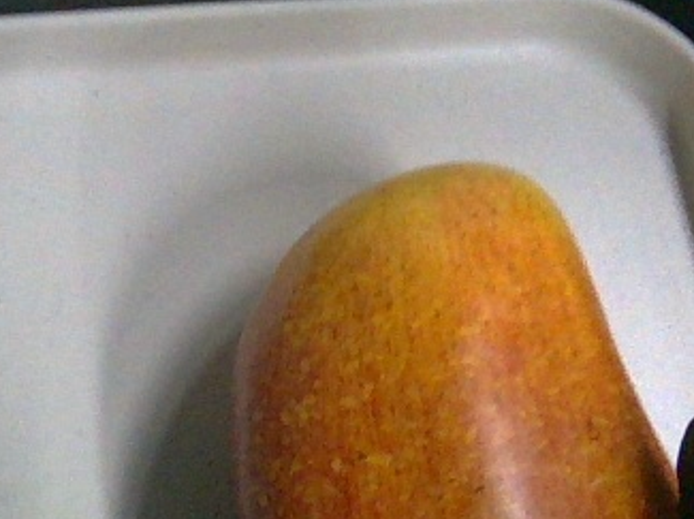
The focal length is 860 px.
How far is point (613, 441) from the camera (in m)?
0.10
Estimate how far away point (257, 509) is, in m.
0.10
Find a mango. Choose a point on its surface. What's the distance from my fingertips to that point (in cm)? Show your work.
Where the fingertips would meet: at (323, 468), depth ≈ 10.0 cm
Mango: at (458, 473), depth ≈ 9.2 cm
Forward = object depth − fingertip depth = 9.2 − 10.0 = -0.8 cm
Right of the fingertips ≈ 1.4 cm
Down from the fingertips ≈ -0.1 cm
Total distance = √(forward² + right² + down²) = √((-0.8)² + 1.4² + (-0.1)²) = 1.6 cm
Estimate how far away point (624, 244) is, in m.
0.16
